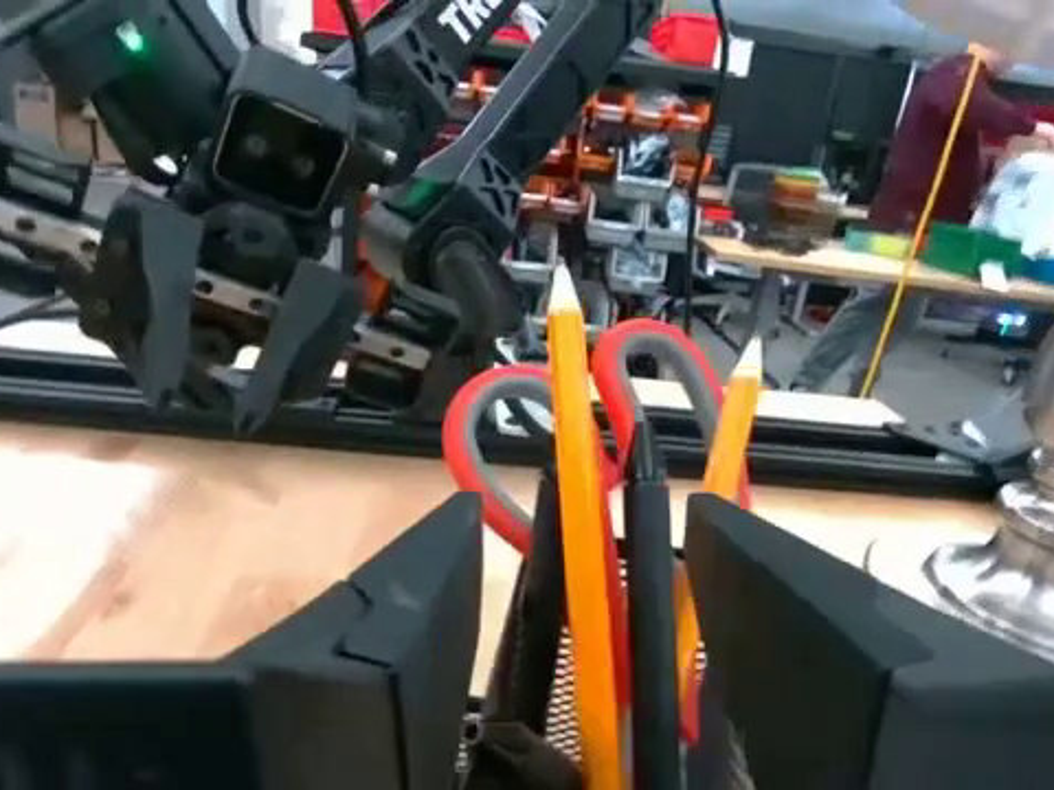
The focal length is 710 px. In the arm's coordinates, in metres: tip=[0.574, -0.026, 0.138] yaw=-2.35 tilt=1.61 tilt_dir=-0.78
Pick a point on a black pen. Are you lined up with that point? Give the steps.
Black pen: at (644, 549)
Where the gripper would land, going straight down: (545, 757)
Gap right in the image ≈ 0.016 m
Gap up in the image ≈ 0.021 m
Image right, in the arm's axes = (cos(yaw), sin(yaw)) = (cos(-2.35), sin(-2.35)) = (-0.703, -0.711)
Image up, in the arm's axes = (-sin(yaw), cos(yaw)) = (0.711, -0.703)
Move = gap right × image right + gap up × image up = 0.016 × (-0.703, -0.711) + 0.021 × (0.711, -0.703) = (0.004, -0.026) m
New position = tip + move = (0.574, -0.026) + (0.004, -0.026) = (0.578, -0.052) m
Length of the move = √(0.004² + (-0.026)²) = 0.026 m
Lined up (within 0.02 m)? 0.026 ≥ 0.02, so no
